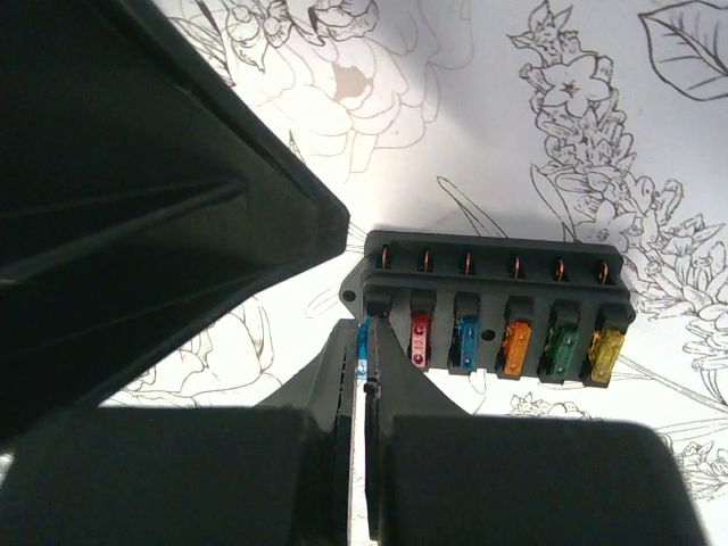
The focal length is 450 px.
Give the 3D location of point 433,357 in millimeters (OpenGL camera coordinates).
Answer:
(24, -30, -164)

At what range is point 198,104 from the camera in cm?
6.9

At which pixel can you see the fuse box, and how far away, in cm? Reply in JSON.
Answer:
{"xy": [489, 286], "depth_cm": 15.0}

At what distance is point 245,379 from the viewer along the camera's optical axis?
22.2cm

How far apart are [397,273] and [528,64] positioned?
0.080 metres

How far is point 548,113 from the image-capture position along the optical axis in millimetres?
148

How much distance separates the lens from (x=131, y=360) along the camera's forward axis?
70 mm

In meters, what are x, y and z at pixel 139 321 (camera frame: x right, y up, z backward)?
(-0.039, -0.008, -0.076)

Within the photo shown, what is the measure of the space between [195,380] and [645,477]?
22.6 centimetres

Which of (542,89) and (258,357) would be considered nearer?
(542,89)

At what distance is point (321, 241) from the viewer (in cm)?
10.4

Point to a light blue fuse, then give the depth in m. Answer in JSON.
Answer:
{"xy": [362, 342], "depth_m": 0.119}

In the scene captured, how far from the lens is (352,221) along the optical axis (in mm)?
175

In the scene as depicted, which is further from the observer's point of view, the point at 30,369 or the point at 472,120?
the point at 472,120

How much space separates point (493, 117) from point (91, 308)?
13.2cm

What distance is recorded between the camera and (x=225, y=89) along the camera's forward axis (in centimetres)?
6.9

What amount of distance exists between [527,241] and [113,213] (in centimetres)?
14.0

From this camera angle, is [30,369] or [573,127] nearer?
[30,369]

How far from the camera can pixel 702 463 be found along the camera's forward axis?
8.32 inches
